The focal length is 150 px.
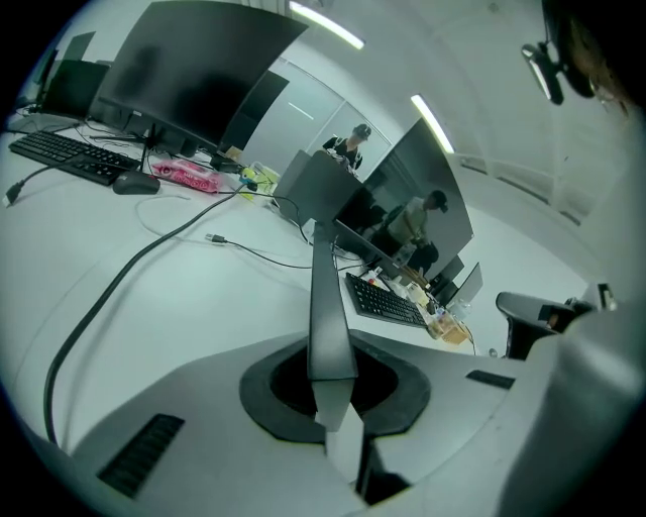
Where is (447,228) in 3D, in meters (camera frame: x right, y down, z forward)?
(0.466, -0.105, 0.486)

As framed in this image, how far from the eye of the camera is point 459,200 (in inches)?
16.50

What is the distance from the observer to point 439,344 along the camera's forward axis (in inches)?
19.03

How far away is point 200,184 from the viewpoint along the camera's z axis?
0.285 metres

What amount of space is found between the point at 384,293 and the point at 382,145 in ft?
10.534

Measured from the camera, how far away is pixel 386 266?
70.1 centimetres

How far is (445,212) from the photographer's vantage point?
0.438m

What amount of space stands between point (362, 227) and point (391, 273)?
425 millimetres

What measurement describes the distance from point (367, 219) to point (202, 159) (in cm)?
66.6

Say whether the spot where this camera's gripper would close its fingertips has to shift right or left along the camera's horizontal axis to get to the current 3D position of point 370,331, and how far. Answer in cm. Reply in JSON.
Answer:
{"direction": "right", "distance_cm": 8.9}

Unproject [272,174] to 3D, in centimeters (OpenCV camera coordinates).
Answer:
(-24.4, -37.8, 63.3)

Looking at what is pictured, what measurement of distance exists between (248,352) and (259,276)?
0.179 metres

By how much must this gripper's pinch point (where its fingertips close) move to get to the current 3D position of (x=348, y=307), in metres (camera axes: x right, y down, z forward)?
(0.044, 0.059, 0.214)

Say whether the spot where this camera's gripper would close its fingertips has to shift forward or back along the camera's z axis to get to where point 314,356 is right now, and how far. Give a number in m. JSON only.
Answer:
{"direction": "back", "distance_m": 0.041}

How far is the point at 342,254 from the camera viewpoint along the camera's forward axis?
0.557 m

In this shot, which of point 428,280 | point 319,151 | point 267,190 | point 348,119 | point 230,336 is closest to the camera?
point 230,336

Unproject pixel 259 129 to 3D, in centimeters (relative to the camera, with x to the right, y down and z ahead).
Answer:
(-111.3, -216.5, 204.7)

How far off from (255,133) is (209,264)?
118.80 inches

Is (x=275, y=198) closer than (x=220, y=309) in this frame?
No

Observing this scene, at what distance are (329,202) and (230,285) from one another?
1.322ft

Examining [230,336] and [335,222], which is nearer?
[230,336]

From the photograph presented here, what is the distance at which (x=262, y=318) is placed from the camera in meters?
0.177

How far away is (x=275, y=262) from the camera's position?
0.267m

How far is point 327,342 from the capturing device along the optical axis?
0.250 feet

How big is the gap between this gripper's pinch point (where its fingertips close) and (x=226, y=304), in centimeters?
13.5

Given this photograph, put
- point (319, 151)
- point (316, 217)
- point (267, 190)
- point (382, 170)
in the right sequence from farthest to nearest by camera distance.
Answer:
point (267, 190) → point (316, 217) → point (319, 151) → point (382, 170)

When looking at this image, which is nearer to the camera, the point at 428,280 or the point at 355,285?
the point at 355,285
